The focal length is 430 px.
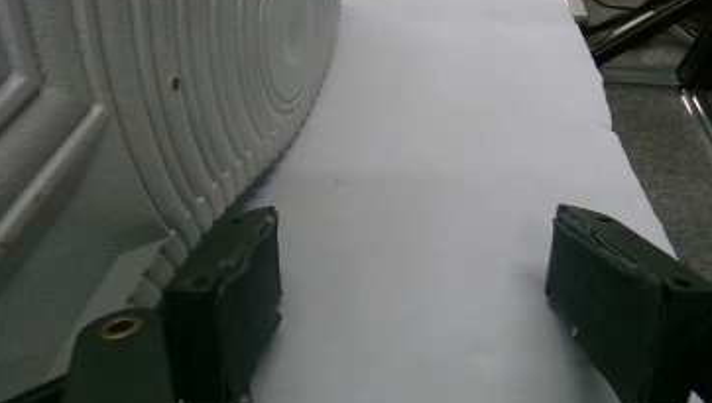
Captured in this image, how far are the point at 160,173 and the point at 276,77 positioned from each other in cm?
5.2

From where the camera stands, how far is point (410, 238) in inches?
4.82

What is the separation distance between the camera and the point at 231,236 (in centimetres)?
8.3

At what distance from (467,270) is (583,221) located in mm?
37

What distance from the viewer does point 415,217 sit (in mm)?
127

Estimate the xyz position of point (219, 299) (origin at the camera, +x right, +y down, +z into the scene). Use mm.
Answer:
(-21, 15, 66)

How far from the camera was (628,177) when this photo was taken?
130 mm

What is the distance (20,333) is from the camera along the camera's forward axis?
0.069 metres

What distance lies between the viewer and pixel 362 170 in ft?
0.457

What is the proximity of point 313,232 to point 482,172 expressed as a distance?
0.057 m

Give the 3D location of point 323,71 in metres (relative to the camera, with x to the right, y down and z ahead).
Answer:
(-0.012, -0.050, 0.167)

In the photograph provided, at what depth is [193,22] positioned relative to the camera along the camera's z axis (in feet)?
0.289

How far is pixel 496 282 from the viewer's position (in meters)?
0.113

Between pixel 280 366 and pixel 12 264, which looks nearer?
pixel 12 264

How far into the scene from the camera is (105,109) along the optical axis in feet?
0.237

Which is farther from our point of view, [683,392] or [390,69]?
[390,69]

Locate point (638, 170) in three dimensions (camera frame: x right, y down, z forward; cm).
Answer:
(65.8, -7.4, 96.1)

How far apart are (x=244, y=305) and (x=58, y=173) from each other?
0.115ft

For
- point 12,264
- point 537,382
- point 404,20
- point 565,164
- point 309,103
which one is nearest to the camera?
point 12,264

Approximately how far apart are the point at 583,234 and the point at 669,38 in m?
1.575

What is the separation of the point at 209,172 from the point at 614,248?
0.088 meters

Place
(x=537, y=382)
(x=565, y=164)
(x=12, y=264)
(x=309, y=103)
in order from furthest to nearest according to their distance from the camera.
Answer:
(x=309, y=103) > (x=565, y=164) > (x=537, y=382) > (x=12, y=264)
